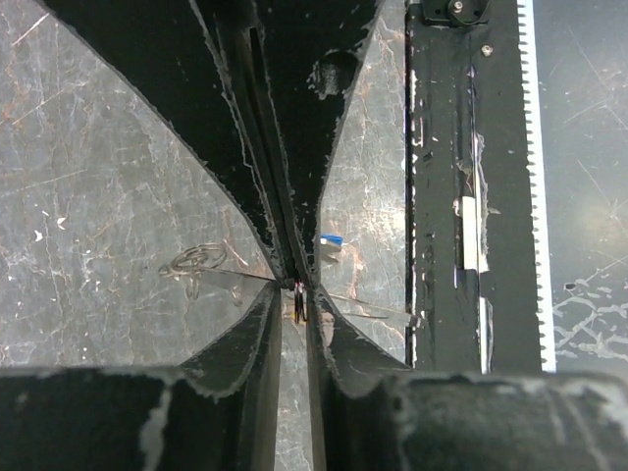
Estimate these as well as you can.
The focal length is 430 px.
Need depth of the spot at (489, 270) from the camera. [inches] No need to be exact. About 16 in.
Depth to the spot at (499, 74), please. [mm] About 434 mm.
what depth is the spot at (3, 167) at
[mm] About 404 mm.
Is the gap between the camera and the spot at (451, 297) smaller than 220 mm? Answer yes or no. No.
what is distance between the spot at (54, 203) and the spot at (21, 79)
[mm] About 141 mm.
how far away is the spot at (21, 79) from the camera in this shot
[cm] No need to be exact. About 42 cm.
